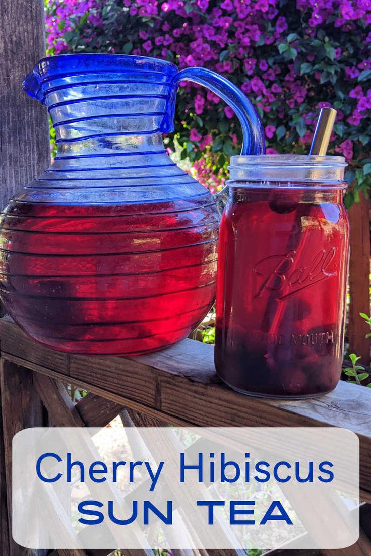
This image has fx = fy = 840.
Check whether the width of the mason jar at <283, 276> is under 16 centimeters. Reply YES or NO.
YES

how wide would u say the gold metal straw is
I'd put it at 1.2 centimeters.

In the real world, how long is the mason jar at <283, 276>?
Best guess, 17.1 centimeters.

